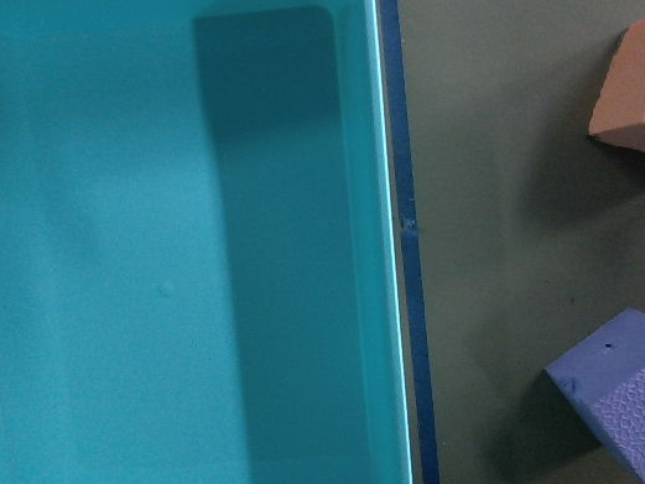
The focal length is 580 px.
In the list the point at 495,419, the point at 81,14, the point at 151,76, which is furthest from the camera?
the point at 495,419

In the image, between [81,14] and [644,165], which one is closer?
[81,14]

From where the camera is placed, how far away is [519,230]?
0.330 metres

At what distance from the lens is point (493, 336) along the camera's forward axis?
33.7 cm

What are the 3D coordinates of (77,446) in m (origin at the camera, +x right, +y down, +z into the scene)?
(-0.148, 0.123, 0.341)

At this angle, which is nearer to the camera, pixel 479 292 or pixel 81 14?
pixel 81 14

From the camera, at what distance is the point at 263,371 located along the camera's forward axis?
337 millimetres

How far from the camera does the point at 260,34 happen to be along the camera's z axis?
0.318 meters

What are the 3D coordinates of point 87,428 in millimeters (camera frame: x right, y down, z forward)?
(-141, 112, 340)

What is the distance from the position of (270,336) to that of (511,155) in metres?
0.171

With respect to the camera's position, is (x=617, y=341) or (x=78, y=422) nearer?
(x=617, y=341)

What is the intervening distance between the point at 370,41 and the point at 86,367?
0.812 feet

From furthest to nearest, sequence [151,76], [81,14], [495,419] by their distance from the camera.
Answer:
[495,419], [151,76], [81,14]

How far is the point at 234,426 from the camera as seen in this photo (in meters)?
0.340

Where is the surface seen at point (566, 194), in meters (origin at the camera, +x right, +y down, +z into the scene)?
(0.136, -0.026, 0.329)

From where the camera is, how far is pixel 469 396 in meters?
0.340

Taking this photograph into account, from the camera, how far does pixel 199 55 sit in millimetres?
319

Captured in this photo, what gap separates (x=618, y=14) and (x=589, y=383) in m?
0.199

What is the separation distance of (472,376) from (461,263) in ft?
0.221

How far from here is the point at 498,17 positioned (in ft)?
1.046

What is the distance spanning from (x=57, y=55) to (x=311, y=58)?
143 millimetres

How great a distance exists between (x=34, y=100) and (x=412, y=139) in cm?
21.6

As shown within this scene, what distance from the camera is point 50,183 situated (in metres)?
0.326
